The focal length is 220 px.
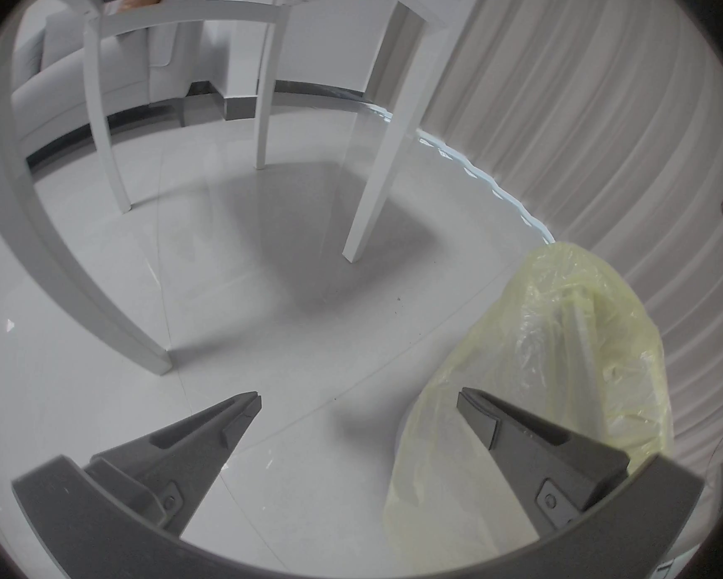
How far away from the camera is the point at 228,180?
1.396 feet

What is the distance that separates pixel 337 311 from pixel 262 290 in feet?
0.38

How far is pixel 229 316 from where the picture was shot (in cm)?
26.6

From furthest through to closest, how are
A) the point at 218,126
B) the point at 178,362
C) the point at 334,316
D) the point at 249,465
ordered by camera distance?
the point at 218,126, the point at 334,316, the point at 178,362, the point at 249,465

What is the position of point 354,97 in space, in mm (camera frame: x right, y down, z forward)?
(-49, -1640, 1464)

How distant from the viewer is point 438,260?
1.583 ft

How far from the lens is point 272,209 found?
41.1cm

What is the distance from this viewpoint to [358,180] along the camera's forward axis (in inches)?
23.13

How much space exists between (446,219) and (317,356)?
0.56 m

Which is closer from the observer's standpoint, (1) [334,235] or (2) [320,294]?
(2) [320,294]

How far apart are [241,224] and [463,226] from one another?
61.6 centimetres

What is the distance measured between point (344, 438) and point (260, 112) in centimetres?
62.0

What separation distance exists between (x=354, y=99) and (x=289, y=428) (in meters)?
2.19

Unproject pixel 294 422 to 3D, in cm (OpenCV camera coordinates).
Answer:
(-7.8, 15.5, 22.2)

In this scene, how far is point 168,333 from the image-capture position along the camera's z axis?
0.724 feet

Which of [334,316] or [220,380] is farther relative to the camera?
[334,316]

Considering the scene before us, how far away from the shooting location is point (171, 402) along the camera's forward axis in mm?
181

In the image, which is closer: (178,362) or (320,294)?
(178,362)

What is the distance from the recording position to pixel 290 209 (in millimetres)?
427

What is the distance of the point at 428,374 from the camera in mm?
312

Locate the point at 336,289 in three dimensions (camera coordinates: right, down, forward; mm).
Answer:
(-40, 1, 347)

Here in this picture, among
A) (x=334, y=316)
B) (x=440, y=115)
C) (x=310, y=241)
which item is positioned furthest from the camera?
(x=440, y=115)

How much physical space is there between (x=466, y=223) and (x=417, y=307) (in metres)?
0.45
